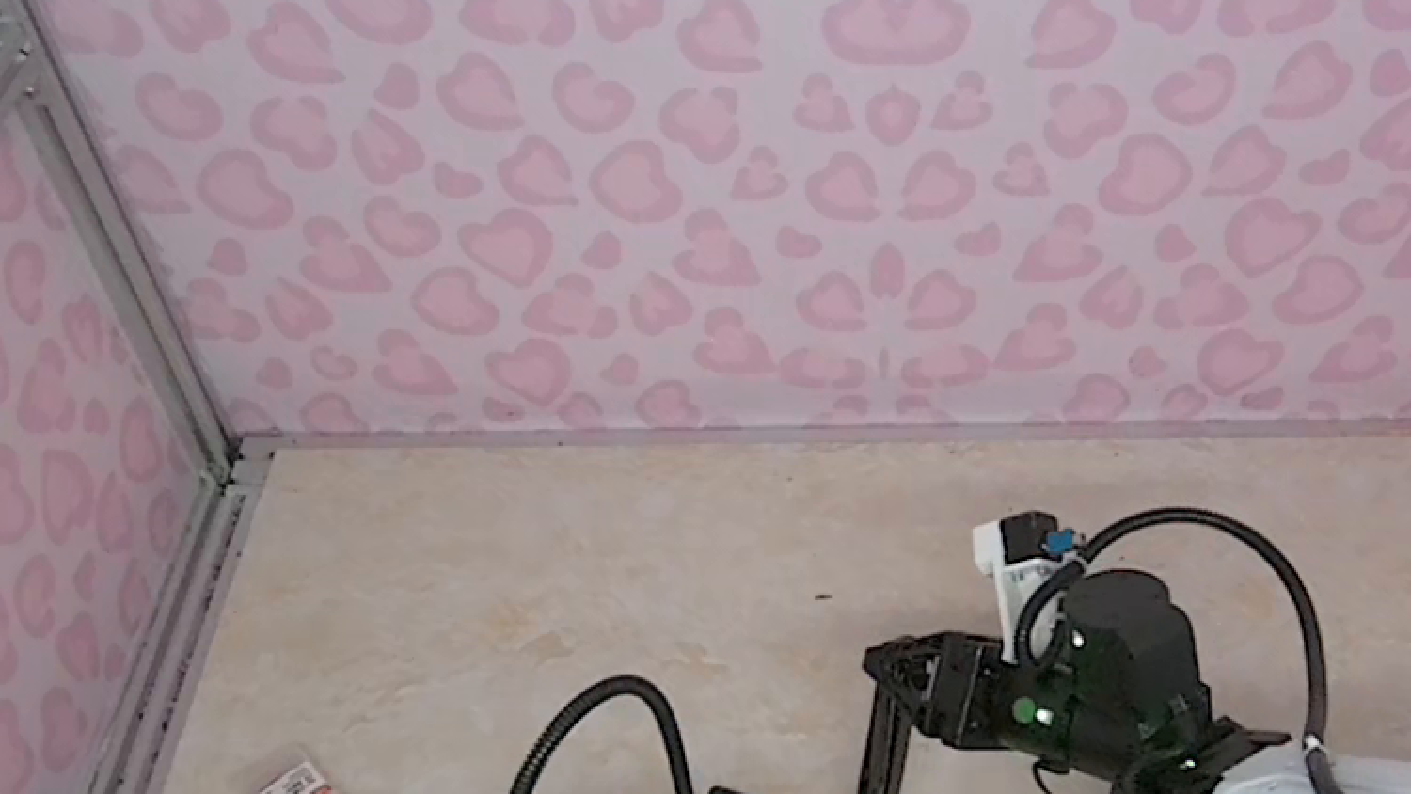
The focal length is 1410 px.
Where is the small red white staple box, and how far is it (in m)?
(296, 793), 0.972 m
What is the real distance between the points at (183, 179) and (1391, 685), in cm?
98.8
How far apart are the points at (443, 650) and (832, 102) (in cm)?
50.7
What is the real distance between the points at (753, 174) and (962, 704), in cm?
47.1
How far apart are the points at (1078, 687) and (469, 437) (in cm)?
68.3
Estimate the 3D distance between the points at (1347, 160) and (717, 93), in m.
0.479
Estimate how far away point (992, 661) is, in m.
0.835
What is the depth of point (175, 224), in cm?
108.7
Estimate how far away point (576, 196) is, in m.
1.082
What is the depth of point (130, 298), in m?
1.105
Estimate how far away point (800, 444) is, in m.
1.221
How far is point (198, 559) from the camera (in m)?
1.189
